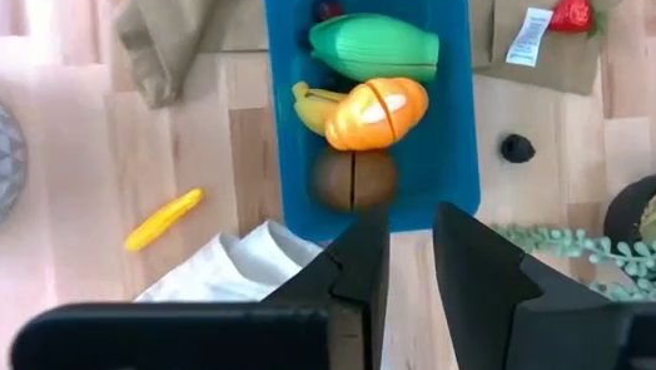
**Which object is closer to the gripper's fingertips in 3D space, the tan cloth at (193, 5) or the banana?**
the banana

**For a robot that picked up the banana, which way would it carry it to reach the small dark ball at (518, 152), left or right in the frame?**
right

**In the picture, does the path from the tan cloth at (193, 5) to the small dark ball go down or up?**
down

